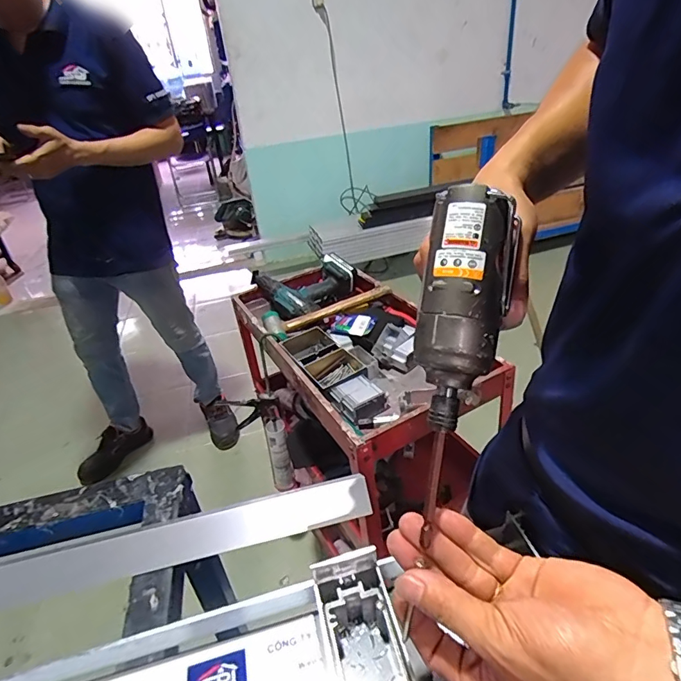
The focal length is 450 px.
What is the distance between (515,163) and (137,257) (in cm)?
113.1

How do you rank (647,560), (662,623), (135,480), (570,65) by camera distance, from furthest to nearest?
(135,480), (570,65), (647,560), (662,623)

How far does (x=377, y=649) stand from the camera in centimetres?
35.0

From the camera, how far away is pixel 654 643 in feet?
0.690

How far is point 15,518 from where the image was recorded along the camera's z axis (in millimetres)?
531

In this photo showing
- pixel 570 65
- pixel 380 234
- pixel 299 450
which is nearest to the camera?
pixel 570 65

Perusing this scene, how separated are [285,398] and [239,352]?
3.859ft

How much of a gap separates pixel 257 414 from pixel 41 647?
0.781 metres

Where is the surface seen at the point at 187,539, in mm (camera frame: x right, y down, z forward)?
(-162, 208, 477)

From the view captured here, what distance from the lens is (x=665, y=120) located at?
20.3 cm

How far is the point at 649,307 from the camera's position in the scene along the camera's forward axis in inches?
8.54

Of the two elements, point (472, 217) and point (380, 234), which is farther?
point (380, 234)

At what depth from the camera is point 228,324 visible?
2.409m

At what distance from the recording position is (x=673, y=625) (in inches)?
8.39

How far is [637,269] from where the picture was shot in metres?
0.222

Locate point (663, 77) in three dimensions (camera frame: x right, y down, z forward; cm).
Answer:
(14.8, -12.1, 20.2)

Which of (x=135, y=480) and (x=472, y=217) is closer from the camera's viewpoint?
(x=472, y=217)

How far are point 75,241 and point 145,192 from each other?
0.723 ft

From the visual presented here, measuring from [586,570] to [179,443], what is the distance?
1.646 metres

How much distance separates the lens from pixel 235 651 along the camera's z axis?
0.356 m

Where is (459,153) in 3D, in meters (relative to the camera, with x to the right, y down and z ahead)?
(0.725, -1.143, 2.674)

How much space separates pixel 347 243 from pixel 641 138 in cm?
215.9

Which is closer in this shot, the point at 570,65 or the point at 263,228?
the point at 570,65
